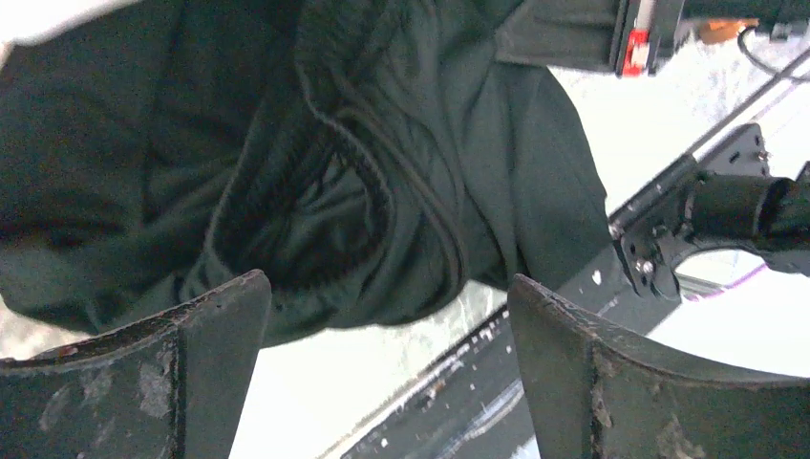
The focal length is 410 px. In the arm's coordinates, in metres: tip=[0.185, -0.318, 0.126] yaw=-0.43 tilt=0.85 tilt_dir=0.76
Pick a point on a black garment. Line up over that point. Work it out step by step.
Black garment: pixel (316, 143)
Spot straight below the gripper: (334, 247)
Error right in the image ≈ -0.008 m
Error up in the image ≈ 0.054 m
Image right, in the arm's axes = (cos(yaw), sin(yaw)) = (cos(-0.43), sin(-0.43)) = (0.909, -0.417)
Image up, in the arm's axes = (-sin(yaw), cos(yaw)) = (0.417, 0.909)
Move = error right · image right + error up · image up = -0.008 · (0.909, -0.417) + 0.054 · (0.417, 0.909) = (0.015, 0.052) m
Target = tip + move = (0.185, -0.318) + (0.015, 0.052) = (0.200, -0.266) m
Distance to move = √(0.015² + 0.052²) = 0.054 m
Lined up before moving (within 0.02 m)? 0.054 ≥ 0.02, so no
